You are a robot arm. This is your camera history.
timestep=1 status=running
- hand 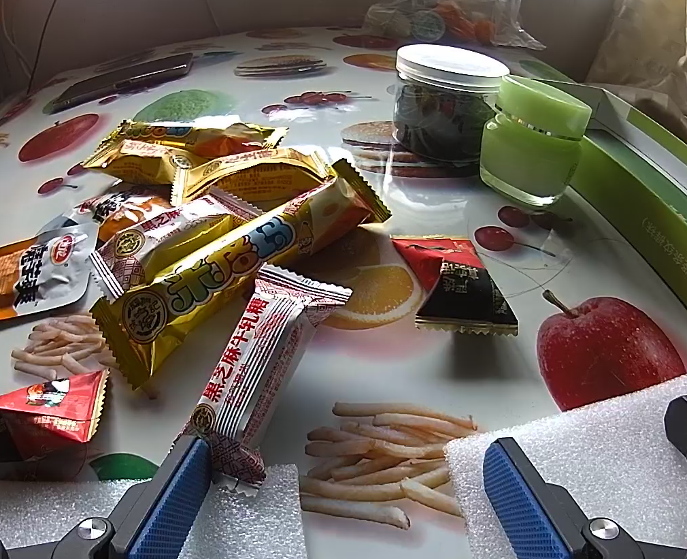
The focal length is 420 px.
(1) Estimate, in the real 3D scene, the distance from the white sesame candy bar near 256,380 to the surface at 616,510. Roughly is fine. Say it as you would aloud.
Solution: one hundred twenty-four millimetres
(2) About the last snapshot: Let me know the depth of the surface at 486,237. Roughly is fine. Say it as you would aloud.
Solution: one hundred ninety-six millimetres
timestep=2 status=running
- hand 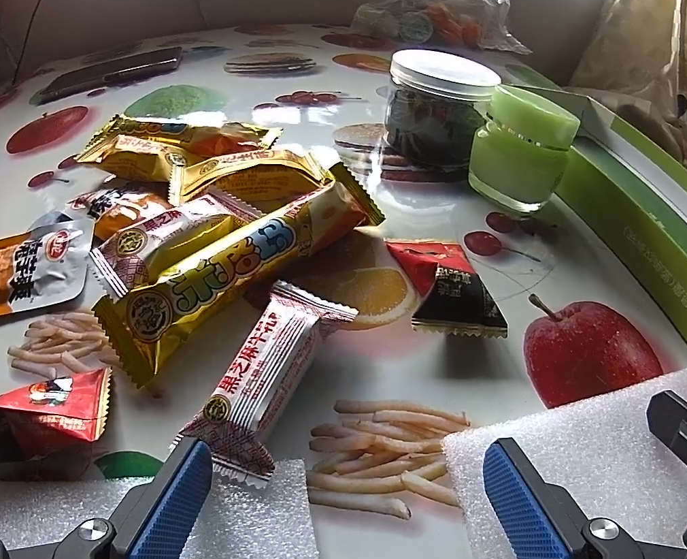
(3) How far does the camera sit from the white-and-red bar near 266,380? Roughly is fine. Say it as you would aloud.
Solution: one hundred twenty-three millimetres
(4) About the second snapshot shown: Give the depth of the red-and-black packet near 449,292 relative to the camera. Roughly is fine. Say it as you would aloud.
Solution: one hundred fifty-seven millimetres
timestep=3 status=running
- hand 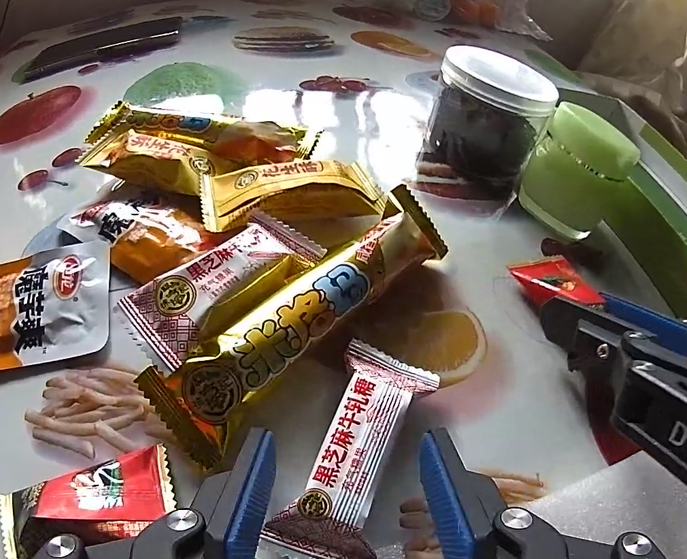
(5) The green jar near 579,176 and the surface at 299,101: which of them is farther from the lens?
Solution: the surface at 299,101
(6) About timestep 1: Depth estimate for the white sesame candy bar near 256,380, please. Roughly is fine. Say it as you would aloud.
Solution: one hundred sixteen millimetres
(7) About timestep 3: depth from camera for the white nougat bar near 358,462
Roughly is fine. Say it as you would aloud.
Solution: one hundred nine millimetres
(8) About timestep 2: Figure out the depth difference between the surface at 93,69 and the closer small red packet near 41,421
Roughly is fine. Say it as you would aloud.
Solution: two hundred seventy-seven millimetres
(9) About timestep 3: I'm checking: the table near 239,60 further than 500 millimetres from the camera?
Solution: no
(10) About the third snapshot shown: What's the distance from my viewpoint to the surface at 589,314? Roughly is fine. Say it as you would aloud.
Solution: one hundred thirty-five millimetres
